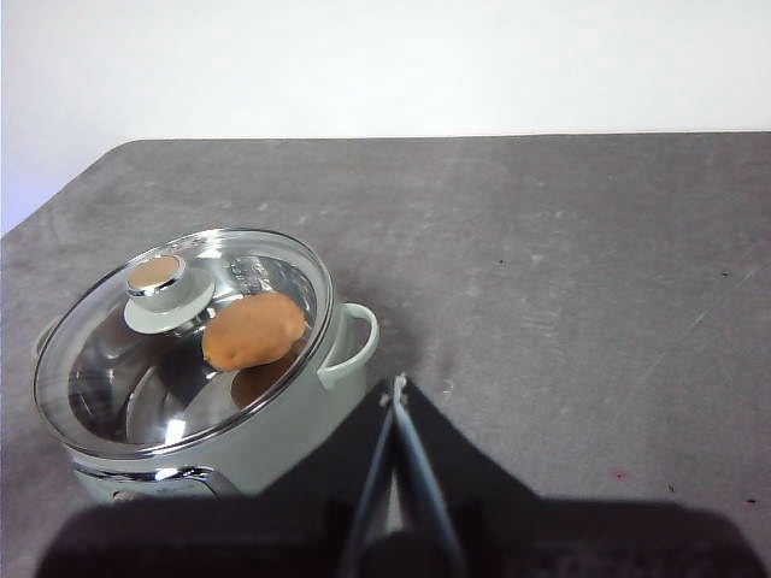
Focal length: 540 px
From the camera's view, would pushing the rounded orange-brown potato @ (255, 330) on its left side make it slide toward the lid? No.
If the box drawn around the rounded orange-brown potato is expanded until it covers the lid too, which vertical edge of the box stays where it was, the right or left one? Right.
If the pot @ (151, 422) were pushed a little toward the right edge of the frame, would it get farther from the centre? No.
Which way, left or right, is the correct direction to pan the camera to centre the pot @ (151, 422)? Left.
